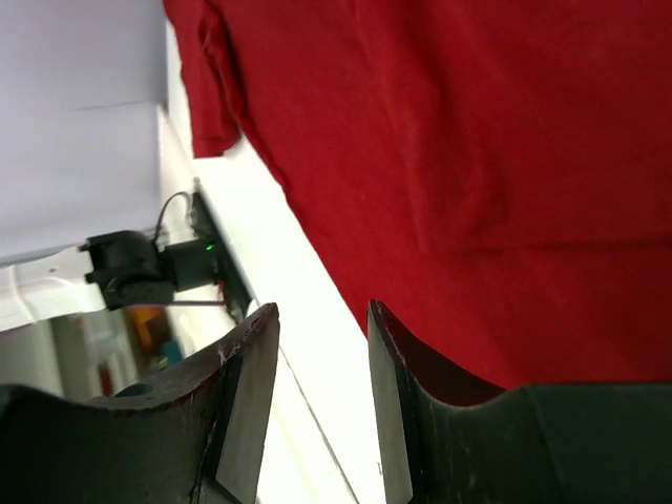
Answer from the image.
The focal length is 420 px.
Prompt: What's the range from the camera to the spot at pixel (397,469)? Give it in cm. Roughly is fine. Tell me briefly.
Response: I'd say 8 cm.

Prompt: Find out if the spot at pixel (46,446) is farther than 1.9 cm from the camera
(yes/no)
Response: Yes.

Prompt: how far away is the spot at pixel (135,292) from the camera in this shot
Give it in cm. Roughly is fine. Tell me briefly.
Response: About 47 cm.

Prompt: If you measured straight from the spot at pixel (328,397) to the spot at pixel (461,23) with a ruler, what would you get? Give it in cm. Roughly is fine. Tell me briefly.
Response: approx 31 cm

